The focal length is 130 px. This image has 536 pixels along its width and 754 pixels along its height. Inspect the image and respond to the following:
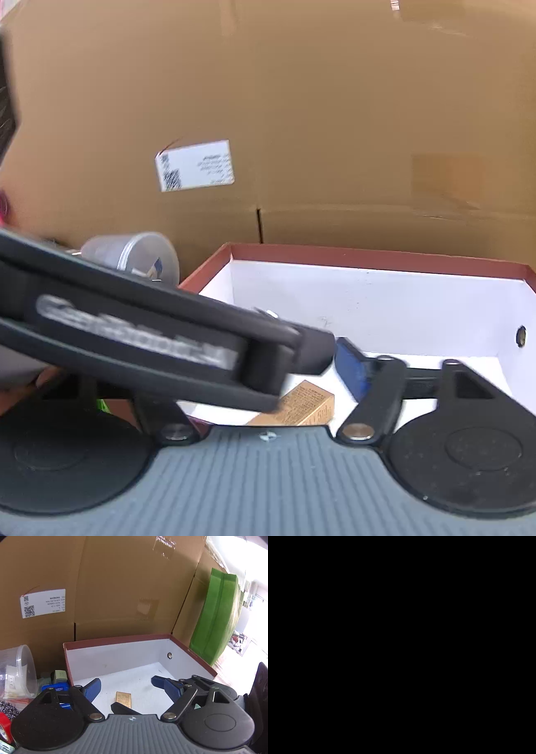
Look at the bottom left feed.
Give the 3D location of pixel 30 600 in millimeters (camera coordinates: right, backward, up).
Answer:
(-156, -132, 76)

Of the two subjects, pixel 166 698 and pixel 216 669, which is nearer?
pixel 166 698

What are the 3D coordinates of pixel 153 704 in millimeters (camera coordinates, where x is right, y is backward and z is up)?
(50, -266, -127)

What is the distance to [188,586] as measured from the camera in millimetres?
324

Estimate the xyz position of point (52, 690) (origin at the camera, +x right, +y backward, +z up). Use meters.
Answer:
(-0.065, -0.083, -0.033)

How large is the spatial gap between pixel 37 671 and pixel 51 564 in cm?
20.8

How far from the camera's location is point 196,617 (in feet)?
1.505

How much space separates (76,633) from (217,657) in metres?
0.475

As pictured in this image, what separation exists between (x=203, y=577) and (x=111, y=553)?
1.137ft

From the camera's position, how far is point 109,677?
11.89 inches

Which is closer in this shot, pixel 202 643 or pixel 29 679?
pixel 29 679

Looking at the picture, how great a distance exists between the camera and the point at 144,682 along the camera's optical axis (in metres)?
0.316

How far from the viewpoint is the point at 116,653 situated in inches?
11.03

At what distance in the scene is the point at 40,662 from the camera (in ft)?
0.667

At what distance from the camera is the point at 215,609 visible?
0.323 metres

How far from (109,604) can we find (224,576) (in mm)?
369

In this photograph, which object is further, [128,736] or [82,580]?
[82,580]

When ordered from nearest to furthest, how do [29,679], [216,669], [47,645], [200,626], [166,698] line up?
[29,679] → [47,645] → [166,698] → [200,626] → [216,669]

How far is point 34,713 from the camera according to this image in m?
0.048

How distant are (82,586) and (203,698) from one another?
0.219 meters

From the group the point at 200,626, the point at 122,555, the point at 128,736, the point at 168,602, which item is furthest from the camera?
the point at 200,626

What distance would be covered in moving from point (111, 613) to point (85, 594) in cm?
7.1

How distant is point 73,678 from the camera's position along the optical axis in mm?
255
